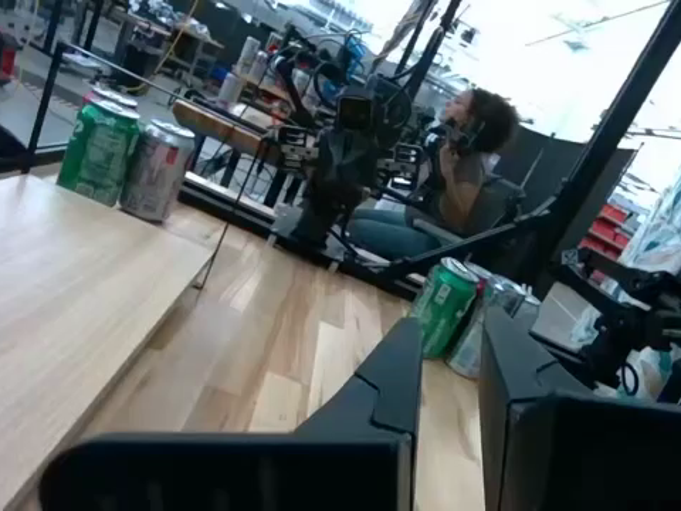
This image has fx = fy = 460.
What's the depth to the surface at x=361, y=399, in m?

It's about 0.069 m away.

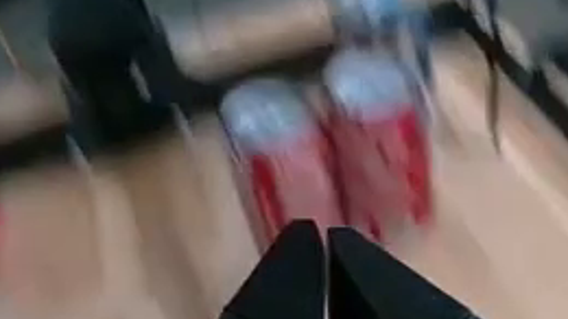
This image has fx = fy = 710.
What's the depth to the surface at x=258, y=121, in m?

It's about 0.435 m away.

